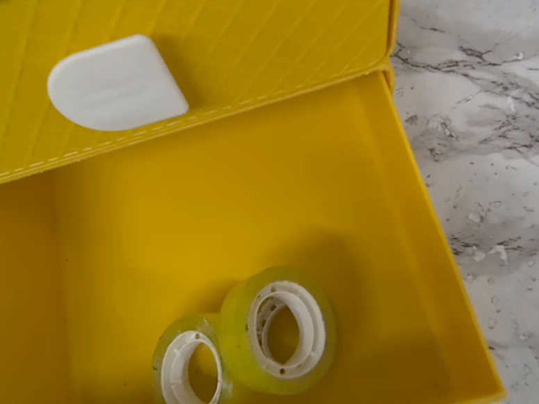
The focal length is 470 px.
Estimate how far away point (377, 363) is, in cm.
21.5
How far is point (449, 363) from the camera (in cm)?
20.9
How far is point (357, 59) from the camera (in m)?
0.171
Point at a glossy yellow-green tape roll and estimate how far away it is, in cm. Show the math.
Position in the image: (264, 366)
Opposite edges: (220, 330), (336, 330)
Apparent span = 336 − 220 = 116 px
Physical span ≈ 4.7 cm
Distance from the camera = focal length × physical span ÷ apparent span = 470 × 4.7 ÷ 116 = 19.0 cm
